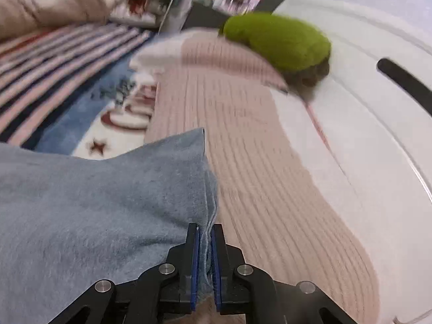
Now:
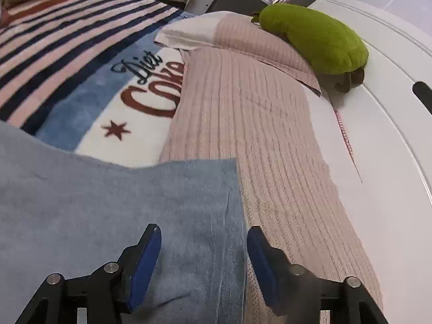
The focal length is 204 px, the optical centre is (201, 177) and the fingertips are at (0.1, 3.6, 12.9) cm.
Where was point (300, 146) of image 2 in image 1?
[266, 139]
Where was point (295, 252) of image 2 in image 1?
[262, 231]
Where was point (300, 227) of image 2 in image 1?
[268, 208]
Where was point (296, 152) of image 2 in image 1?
[262, 145]
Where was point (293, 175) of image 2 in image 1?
[258, 164]
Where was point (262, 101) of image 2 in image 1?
[226, 106]
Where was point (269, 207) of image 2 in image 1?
[233, 193]
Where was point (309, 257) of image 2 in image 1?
[279, 235]
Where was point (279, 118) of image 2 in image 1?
[244, 118]
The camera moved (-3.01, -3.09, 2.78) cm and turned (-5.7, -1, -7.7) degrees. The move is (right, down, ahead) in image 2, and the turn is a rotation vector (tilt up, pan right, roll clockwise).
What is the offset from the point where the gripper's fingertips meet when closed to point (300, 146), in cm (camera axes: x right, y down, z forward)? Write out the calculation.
Same point in image 1: (266, 139)
Lens distortion: too large to triangulate
Depth: about 29.3 cm
Right of the camera: about 15.6 cm
Down from the camera: about -5.0 cm
Offset = (right, down, depth) - fingertips = (15.6, -5.0, 29.3) - (0.1, 3.6, 12.9) = (15.5, -8.6, 16.4) cm
Is that point where the fingertips would close? no
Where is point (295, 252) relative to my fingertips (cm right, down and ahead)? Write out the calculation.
Same point in image 1: (262, 231)
Lens distortion: too large to triangulate
Depth: about 16.7 cm
Right of the camera: about 8.8 cm
Down from the camera: about 6.9 cm
Offset = (right, down, depth) - fingertips = (8.8, 6.9, 16.7) - (0.1, 3.6, 12.9) = (8.7, 3.3, 3.8) cm
Is that point where the fingertips would close? no
